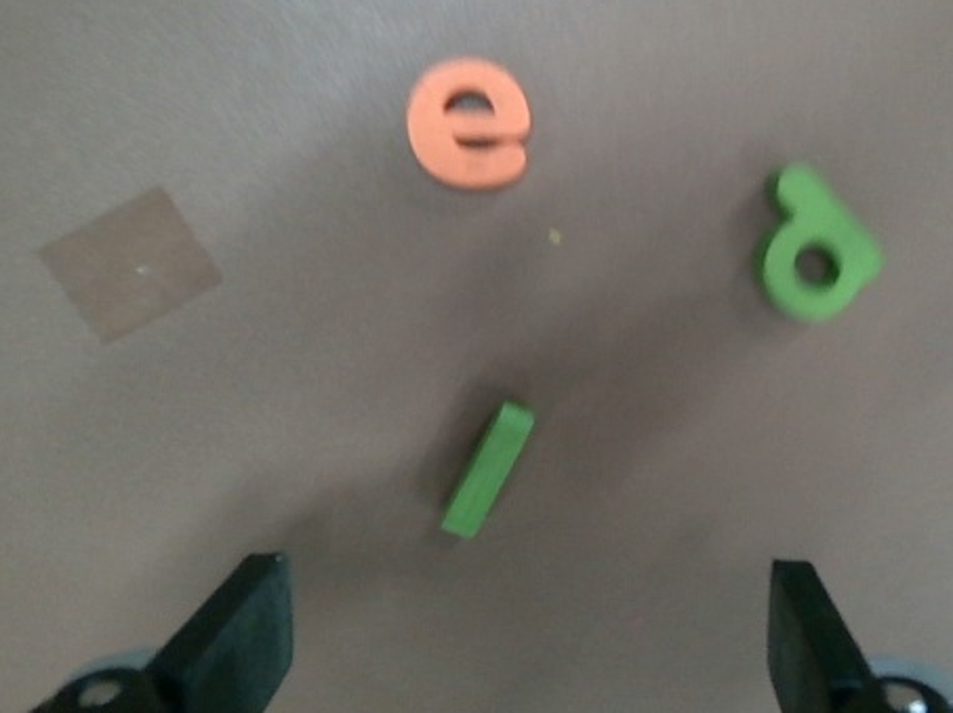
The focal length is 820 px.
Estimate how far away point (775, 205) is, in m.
0.186
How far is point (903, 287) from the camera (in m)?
0.193
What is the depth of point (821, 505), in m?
0.200
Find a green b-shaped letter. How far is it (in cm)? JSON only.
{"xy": [817, 247], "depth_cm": 18.7}
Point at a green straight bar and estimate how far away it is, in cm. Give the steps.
Location: (484, 467)
Endpoints: (454, 534), (522, 406)
Size in the image = sqrt((522 - 454)^2 + (534 - 406)^2) = 145 px
True size: about 3.4 cm
Depth = focal length * true size / size in the image = 820 * 3.4 / 145 = 19.2 cm
